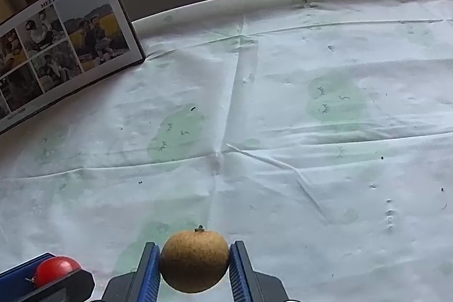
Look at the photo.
Prompt: Could you tell me the width of the brown kiwi at (x=193, y=263)? (Unit: cm)
Response: 2.6 cm

Prompt: Depth to the red tomato at (x=54, y=267), please. (Unit: cm)
Response: 14.7 cm

